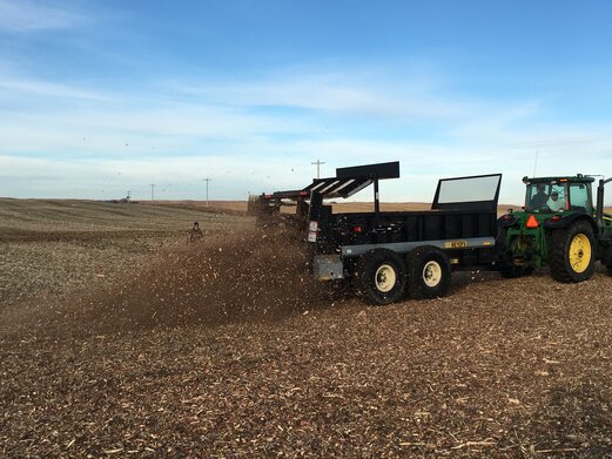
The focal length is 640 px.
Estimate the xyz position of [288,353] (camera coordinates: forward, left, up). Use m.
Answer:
(7.34, 0.20, -1.45)

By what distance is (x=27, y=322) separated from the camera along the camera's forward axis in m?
9.50

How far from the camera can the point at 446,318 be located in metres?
9.36

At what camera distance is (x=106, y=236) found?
30.0 meters

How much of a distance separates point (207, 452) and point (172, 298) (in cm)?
559

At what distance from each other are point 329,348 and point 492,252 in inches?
230

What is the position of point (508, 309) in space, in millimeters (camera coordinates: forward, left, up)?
(10043, -3223, -1276)

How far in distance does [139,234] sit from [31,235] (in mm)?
5286

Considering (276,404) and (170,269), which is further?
(170,269)

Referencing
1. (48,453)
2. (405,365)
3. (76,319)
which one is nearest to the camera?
(48,453)

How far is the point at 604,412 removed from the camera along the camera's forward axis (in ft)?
16.9

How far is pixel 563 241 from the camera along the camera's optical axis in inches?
499

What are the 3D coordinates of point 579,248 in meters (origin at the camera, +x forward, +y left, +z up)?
(13.13, -5.70, -0.39)

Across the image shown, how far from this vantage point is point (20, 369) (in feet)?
22.2

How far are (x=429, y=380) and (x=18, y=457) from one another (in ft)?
11.8

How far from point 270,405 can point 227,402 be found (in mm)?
400

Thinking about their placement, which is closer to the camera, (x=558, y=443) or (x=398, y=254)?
(x=558, y=443)

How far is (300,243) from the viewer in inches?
409

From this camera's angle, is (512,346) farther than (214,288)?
No

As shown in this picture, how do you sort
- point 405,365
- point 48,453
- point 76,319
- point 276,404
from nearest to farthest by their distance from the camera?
1. point 48,453
2. point 276,404
3. point 405,365
4. point 76,319

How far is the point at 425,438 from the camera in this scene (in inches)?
183

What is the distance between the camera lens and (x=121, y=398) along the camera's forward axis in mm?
5687

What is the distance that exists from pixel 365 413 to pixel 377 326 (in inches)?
147
